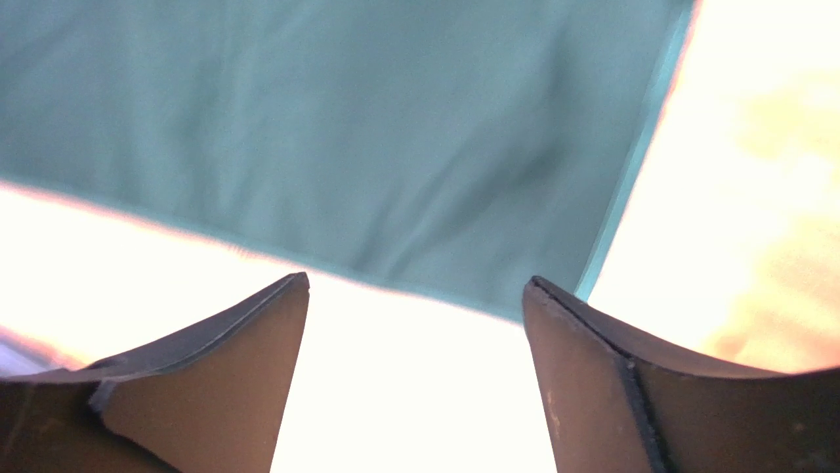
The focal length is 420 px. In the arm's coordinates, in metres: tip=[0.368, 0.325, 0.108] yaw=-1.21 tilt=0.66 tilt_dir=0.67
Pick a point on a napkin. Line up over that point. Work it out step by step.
Napkin: pixel (345, 128)
Spot straight below the gripper: (454, 222)
Offset right in the picture ≈ -0.063 m
Offset up in the picture ≈ 0.052 m
Picture right, in the arm's axes = (cos(yaw), sin(yaw)) = (cos(-1.21), sin(-1.21)) = (0.353, -0.936)
Picture up, in the arm's axes = (-sin(yaw), cos(yaw)) = (0.936, 0.353)
Move = offset right × picture right + offset up × picture up = -0.063 × (0.353, -0.936) + 0.052 × (0.936, 0.353) = (0.026, 0.077) m
Goal = tip + move = (0.368, 0.325) + (0.026, 0.077) = (0.394, 0.402) m
Length of the move = √(0.026² + 0.077²) = 0.081 m
Lined up before moving (within 0.02 m)? 0.081 ≥ 0.02, so no
